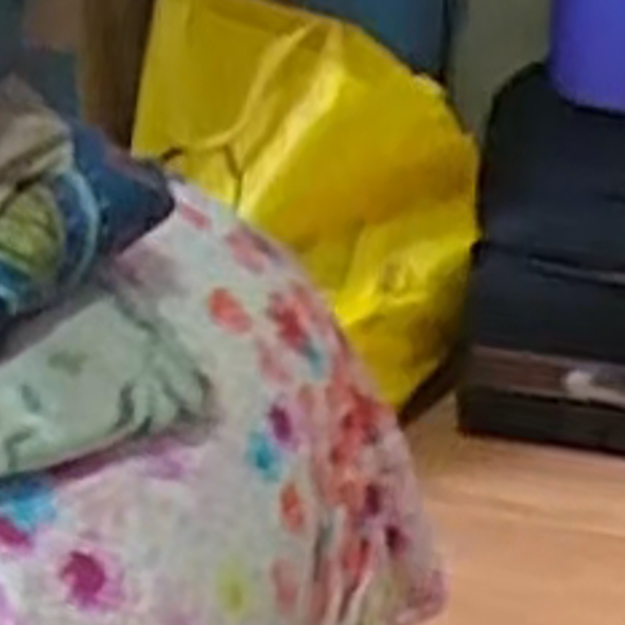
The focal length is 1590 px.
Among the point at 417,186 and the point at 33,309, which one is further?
the point at 417,186

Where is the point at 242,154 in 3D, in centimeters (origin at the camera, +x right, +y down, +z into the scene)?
(-6.3, -14.0, 144.5)

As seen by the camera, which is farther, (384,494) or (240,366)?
(384,494)

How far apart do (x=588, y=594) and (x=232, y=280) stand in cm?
61.6

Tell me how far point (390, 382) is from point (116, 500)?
2.869ft

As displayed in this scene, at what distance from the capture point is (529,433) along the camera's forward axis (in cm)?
147.5

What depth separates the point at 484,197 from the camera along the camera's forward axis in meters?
1.446

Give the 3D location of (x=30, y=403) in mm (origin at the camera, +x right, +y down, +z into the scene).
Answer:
(-111, 36, 621)

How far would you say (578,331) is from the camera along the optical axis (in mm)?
1427

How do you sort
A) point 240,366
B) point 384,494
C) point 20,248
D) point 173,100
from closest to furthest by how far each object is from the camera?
point 20,248
point 240,366
point 384,494
point 173,100

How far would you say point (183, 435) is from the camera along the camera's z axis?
2.205 feet

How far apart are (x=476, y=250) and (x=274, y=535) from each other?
0.767 metres

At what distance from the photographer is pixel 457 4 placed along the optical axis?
176.8 centimetres

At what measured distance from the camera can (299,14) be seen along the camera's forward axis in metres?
1.357

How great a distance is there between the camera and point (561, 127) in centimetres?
147.9

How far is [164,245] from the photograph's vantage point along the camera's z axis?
774 millimetres

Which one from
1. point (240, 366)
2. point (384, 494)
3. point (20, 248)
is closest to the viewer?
point (20, 248)

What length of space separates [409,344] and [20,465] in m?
0.886

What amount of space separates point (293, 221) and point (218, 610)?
0.864 metres

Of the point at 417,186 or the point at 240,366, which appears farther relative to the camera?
the point at 417,186

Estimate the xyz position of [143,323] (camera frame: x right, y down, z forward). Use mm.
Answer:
(-74, 5, 696)

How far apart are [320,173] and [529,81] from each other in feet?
0.730

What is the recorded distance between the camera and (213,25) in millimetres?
1371
